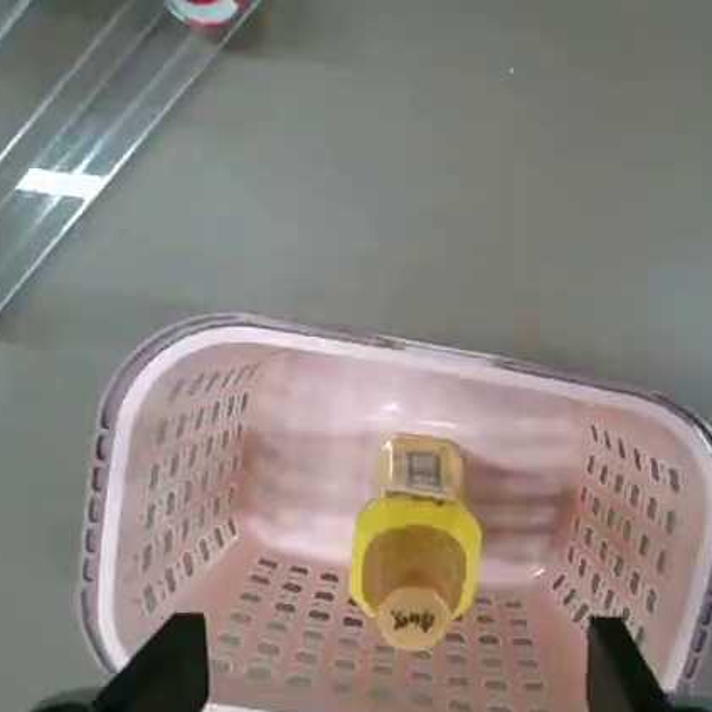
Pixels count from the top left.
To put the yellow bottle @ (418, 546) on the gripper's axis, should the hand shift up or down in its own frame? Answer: down
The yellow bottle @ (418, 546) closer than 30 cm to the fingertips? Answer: yes
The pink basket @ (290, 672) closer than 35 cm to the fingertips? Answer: yes
